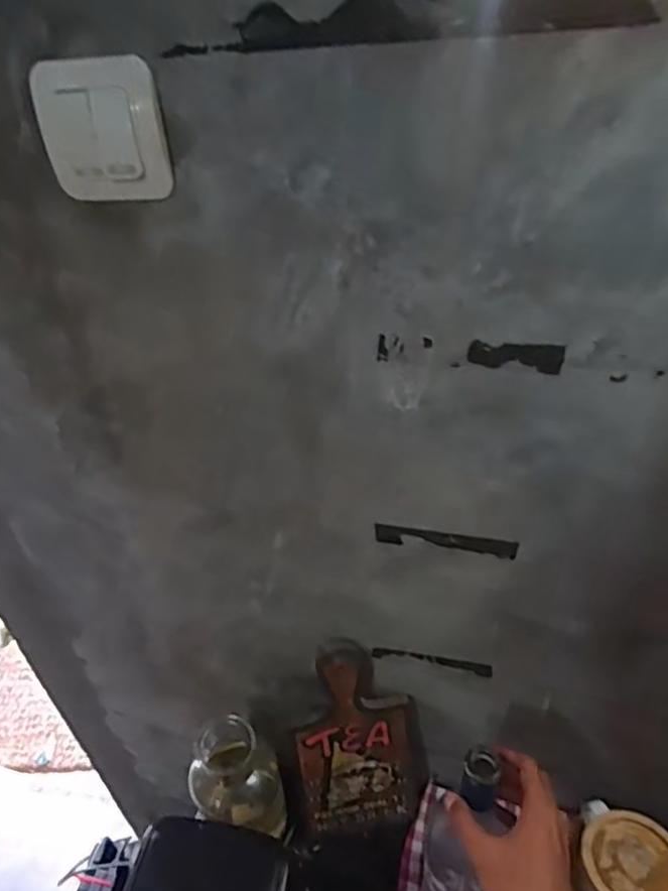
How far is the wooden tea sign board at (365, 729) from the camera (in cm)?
73.5
